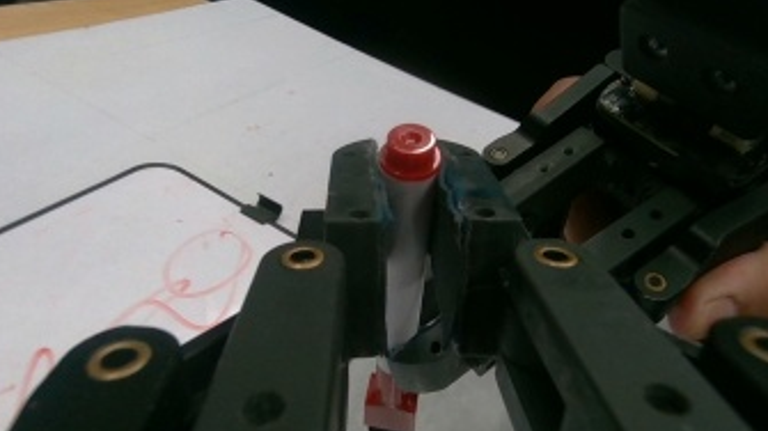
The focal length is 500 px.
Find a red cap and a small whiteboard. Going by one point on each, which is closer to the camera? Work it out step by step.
Red cap: pixel (411, 152), depth ≈ 10.1 cm
Small whiteboard: pixel (138, 255), depth ≈ 23.3 cm
Compare the depths: 10.1 < 23.3
Answer: red cap
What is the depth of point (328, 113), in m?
0.400
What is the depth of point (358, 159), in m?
0.106
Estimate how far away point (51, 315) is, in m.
0.198
